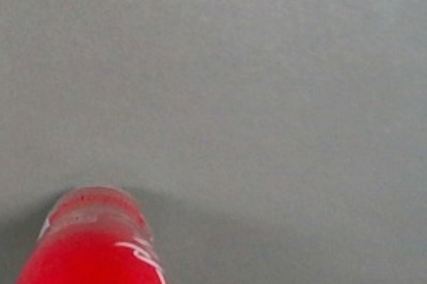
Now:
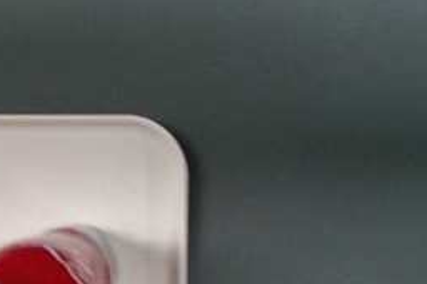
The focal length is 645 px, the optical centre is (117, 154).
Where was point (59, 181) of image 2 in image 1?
out of view
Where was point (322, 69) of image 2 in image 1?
out of view
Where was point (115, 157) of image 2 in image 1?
out of view
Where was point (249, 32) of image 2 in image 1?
out of view
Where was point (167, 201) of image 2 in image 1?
out of view
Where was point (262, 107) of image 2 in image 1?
out of view
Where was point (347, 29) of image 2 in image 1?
out of view
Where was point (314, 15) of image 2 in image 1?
out of view
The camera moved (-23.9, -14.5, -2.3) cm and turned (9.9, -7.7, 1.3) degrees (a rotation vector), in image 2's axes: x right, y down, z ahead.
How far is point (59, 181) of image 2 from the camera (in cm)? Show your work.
Match in image 1: out of view, so can't triangulate
Depth ≈ 38.6 cm
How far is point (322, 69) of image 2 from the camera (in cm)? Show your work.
Match in image 1: out of view, so can't triangulate
Depth ≈ 37.4 cm
